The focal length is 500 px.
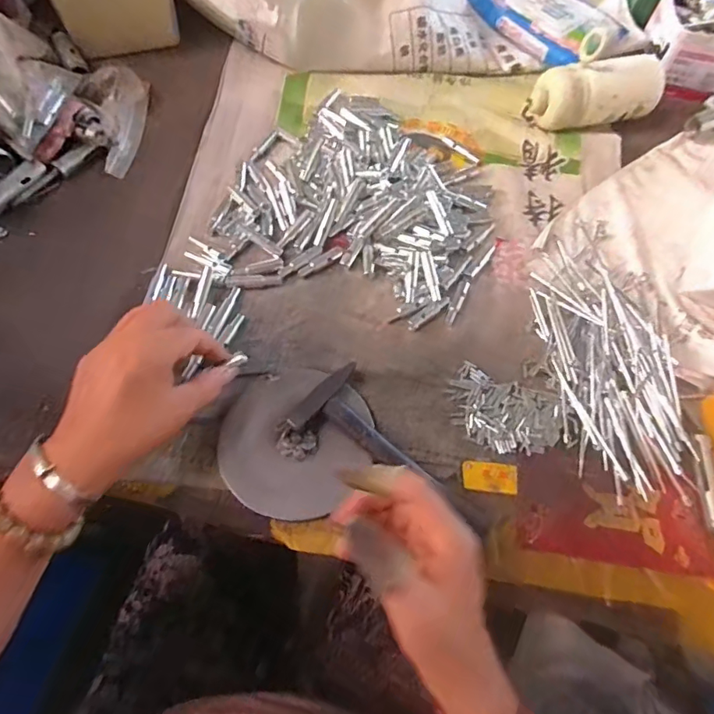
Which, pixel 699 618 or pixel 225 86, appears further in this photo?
pixel 225 86

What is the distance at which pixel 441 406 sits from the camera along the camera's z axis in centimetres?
44.0

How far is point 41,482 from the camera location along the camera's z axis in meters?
0.316

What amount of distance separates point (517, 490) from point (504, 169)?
0.368 metres

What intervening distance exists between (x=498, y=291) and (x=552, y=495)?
202 mm

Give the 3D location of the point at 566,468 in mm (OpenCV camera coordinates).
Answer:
(178, 95, 421)

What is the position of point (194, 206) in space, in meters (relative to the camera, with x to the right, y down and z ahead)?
(-0.172, -0.159, 0.525)

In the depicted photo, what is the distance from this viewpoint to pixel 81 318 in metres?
0.457

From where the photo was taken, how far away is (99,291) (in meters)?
0.474

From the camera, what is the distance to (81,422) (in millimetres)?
333

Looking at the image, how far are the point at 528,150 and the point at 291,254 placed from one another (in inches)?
12.50

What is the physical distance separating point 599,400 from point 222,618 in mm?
426

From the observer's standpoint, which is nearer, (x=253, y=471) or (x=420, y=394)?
(x=253, y=471)

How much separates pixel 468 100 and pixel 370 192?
22.6cm

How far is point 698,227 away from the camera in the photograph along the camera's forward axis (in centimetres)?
54.7

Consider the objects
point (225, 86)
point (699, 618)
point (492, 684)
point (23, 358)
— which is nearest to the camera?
point (492, 684)

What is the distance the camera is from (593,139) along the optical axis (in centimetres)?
58.9

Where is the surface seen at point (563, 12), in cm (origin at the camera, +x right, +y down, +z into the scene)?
(26.4, -43.9, 63.3)

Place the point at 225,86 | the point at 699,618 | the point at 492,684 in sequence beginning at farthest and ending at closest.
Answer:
1. the point at 225,86
2. the point at 699,618
3. the point at 492,684

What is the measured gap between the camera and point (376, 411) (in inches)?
17.05

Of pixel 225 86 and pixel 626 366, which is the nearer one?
pixel 626 366

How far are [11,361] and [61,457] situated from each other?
0.162m

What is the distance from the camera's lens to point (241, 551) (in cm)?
53.3
